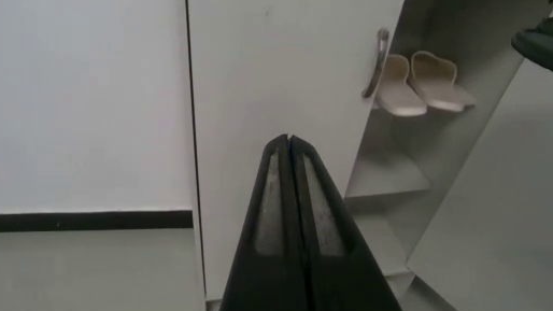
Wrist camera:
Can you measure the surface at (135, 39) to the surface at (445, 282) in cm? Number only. 67.1
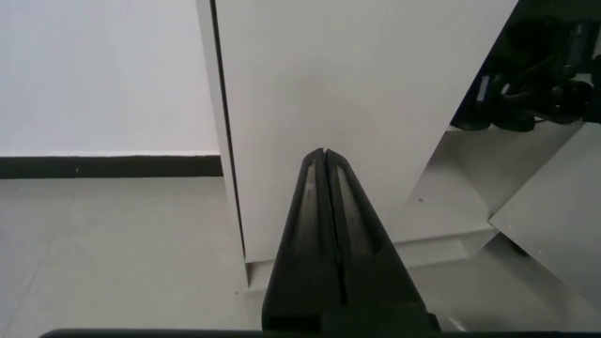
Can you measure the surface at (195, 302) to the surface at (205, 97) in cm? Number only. 32.5
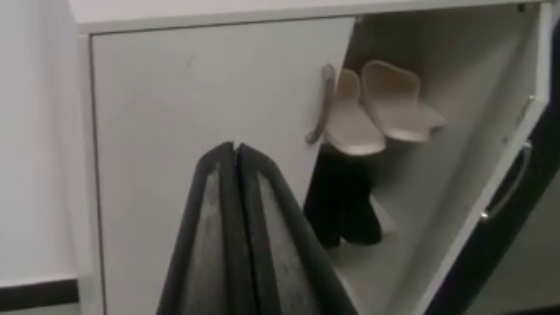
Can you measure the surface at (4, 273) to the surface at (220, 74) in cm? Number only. 63.6
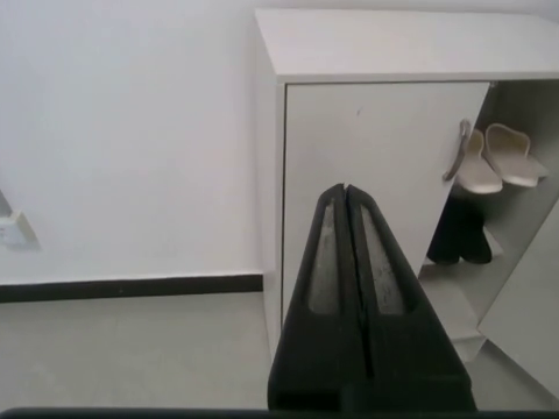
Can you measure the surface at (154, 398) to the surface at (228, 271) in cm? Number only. 27.8
